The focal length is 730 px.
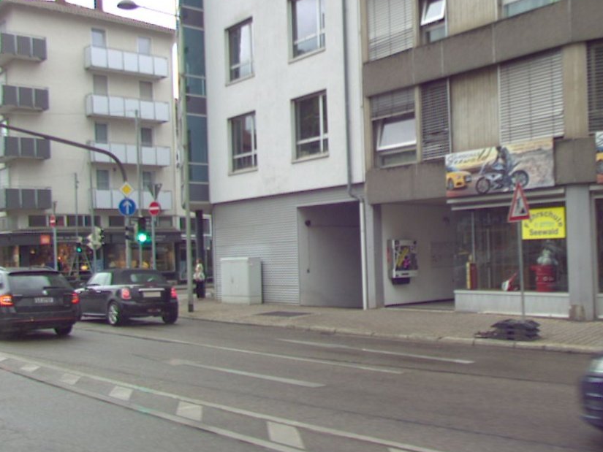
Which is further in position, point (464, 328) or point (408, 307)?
point (408, 307)

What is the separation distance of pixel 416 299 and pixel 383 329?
5526 millimetres

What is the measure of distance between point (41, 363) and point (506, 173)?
10132mm

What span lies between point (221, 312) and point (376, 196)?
5664 mm

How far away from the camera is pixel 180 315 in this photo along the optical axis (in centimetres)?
1847

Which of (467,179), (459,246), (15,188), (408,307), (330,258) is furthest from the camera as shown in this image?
(15,188)

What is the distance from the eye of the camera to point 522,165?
51.0ft

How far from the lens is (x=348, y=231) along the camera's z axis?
2375 centimetres

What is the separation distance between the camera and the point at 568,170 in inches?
580

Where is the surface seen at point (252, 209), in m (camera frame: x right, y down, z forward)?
(-1.58, -0.50, 24.50)

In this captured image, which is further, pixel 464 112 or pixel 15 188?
pixel 15 188

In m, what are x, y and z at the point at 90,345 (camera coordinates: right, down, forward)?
(-3.99, 2.22, 14.21)

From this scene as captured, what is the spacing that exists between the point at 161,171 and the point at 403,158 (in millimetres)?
31735

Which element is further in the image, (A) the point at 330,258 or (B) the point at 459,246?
(A) the point at 330,258

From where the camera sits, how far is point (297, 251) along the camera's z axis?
22.5 metres

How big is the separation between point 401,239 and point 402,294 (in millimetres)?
1536

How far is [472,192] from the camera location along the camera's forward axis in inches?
659

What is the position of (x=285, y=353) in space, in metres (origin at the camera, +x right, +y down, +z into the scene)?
(-0.25, 2.07, 12.15)

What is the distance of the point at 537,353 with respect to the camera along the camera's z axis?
39.6 ft

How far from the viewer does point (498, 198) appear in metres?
16.4

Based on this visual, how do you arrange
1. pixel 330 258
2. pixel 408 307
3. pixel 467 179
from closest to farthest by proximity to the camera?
pixel 467 179 < pixel 408 307 < pixel 330 258

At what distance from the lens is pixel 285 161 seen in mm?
22703

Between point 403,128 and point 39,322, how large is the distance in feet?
33.1
